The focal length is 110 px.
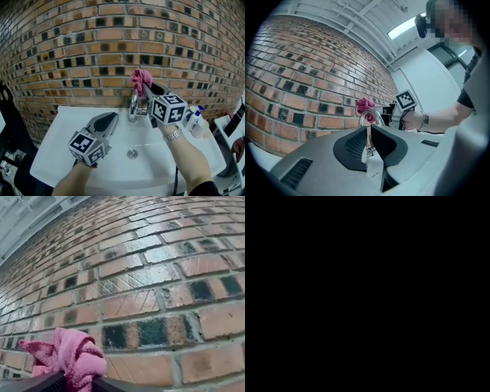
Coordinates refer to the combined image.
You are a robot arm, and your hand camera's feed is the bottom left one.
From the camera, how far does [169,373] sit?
0.512 ft

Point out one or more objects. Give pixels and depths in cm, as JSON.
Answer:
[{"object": "cloth", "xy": [74, 383], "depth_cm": 7.4}]

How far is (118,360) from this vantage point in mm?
179

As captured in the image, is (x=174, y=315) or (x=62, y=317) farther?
(x=62, y=317)

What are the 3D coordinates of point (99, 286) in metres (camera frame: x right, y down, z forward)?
(-0.057, -0.019, 0.284)

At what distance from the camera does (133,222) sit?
42.4 centimetres

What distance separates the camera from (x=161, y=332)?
0.195 meters

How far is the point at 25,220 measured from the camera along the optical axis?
1243 mm

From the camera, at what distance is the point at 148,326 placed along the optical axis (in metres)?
0.206

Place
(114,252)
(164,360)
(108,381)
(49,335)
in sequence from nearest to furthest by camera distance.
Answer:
(108,381)
(164,360)
(49,335)
(114,252)

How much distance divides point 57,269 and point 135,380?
0.433m

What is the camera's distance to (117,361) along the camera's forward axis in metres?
0.178

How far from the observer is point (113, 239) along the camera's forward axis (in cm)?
39.0

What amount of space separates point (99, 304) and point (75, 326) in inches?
2.98

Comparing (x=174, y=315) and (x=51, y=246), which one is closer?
(x=174, y=315)

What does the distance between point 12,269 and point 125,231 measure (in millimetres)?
968

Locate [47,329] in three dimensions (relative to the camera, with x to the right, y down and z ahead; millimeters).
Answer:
(-196, 92, 244)

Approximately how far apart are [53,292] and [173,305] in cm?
33.1
